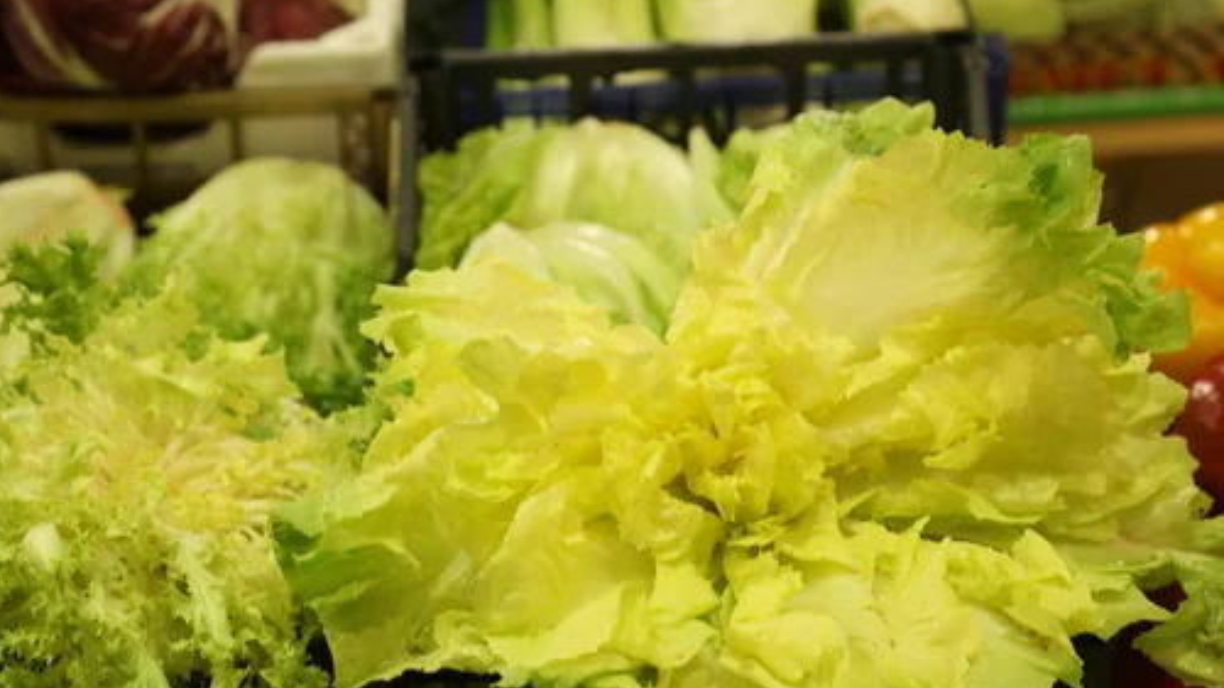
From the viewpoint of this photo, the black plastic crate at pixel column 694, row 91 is 159 centimeters away.
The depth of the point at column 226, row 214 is 156 centimeters.
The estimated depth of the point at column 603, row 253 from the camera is 139 centimeters.
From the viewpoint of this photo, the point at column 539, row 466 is 110 centimeters away.
